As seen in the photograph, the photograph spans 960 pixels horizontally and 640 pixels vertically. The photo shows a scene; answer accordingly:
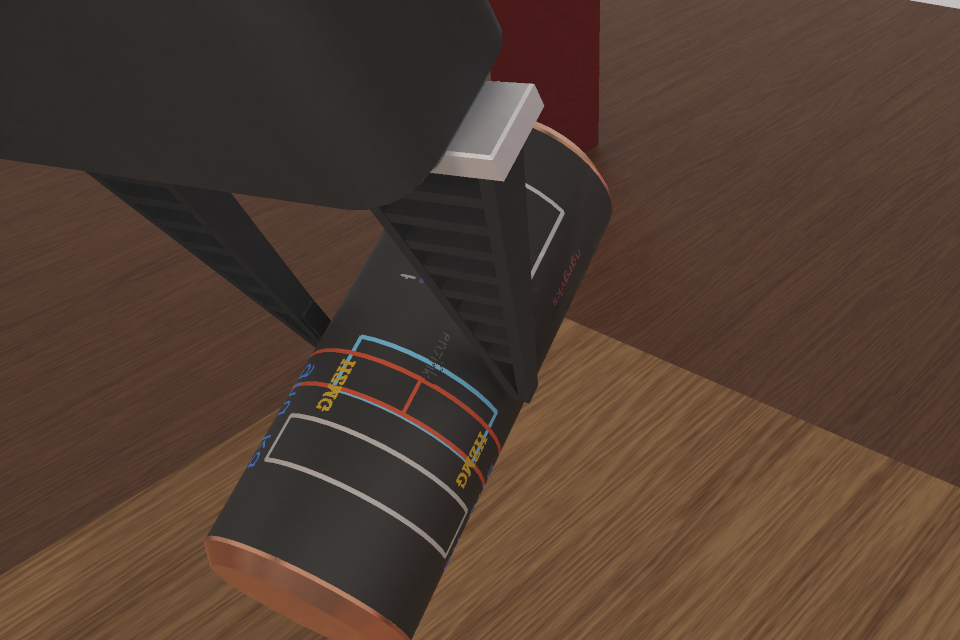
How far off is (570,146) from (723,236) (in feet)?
8.051

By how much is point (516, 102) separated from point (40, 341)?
2443mm

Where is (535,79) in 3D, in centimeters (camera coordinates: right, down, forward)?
(14.4, -62.4, 285.2)

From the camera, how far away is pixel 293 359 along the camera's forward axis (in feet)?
7.569

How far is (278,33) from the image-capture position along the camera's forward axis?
0.143 m

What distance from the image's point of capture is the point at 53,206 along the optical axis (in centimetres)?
298.3

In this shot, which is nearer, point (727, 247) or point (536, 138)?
point (536, 138)

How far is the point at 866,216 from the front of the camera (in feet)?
8.907

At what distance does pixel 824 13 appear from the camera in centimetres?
404.4

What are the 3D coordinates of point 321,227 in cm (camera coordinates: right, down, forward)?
(-40.4, -23.6, 280.5)

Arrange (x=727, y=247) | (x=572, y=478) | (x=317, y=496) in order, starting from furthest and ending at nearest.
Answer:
1. (x=727, y=247)
2. (x=572, y=478)
3. (x=317, y=496)

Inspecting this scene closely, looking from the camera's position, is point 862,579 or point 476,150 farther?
point 862,579

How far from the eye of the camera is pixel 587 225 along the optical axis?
11.19 inches

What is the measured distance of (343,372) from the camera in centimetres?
25.3

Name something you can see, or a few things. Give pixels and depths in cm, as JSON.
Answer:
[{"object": "can", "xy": [396, 429], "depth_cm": 24.5}]

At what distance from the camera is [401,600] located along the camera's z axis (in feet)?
0.789

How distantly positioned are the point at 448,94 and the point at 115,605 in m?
0.522

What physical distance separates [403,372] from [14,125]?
9.7 cm
